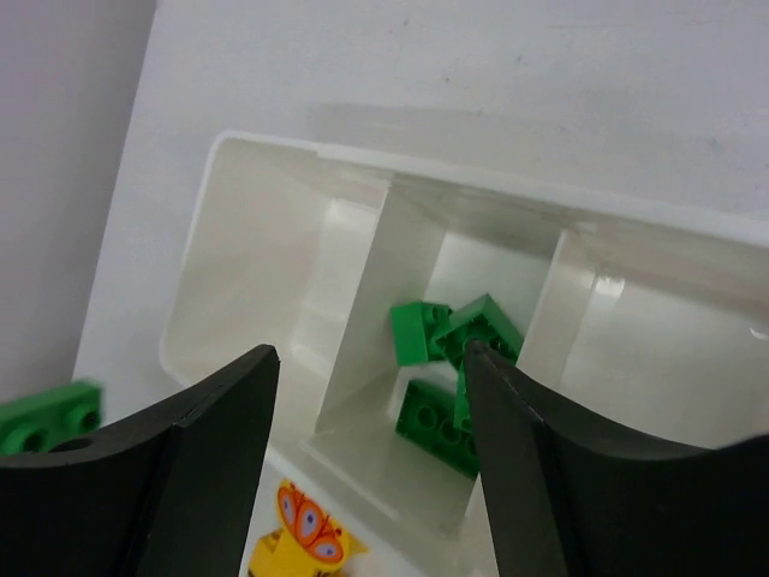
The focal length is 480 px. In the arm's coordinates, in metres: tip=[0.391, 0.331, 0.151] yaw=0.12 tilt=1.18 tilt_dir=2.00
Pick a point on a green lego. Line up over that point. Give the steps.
Green lego: at (425, 417)
Spot straight below the gripper: (512, 365)
Offset right in the image ≈ -0.046 m
Offset up in the image ≈ -0.026 m
Image right, in the arm's axes = (cos(yaw), sin(yaw)) = (cos(0.12), sin(0.12)) = (0.993, 0.120)
Image up, in the arm's axes = (-sin(yaw), cos(yaw)) = (-0.120, 0.993)
Move = offset right * image right + offset up * image up = -0.046 * (0.993, 0.120) + (-0.026) * (-0.120, 0.993) = (-0.043, -0.031) m
New position = tip + move = (0.391, 0.331) + (-0.043, -0.031) = (0.348, 0.300) m
Distance to move = sqrt((-0.043)^2 + (-0.031)^2) = 0.053 m
Lined up already (within 0.02 m)? 0.053 >= 0.02, so no
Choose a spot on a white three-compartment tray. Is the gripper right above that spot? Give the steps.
White three-compartment tray: at (637, 299)
Spot straight below the gripper: (512, 365)
Offset right in the image ≈ 0.061 m
Offset up in the image ≈ 0.026 m
Image right, in the arm's axes = (cos(yaw), sin(yaw)) = (cos(0.12), sin(0.12)) = (0.993, 0.120)
Image up, in the arm's axes = (-sin(yaw), cos(yaw)) = (-0.120, 0.993)
Move = offset right * image right + offset up * image up = 0.061 * (0.993, 0.120) + 0.026 * (-0.120, 0.993) = (0.057, 0.033) m
New position = tip + move = (0.391, 0.331) + (0.057, 0.033) = (0.448, 0.364) m
Distance to move = sqrt(0.057^2 + 0.033^2) = 0.066 m
Lined up (within 0.02 m)? 0.066 >= 0.02, so no
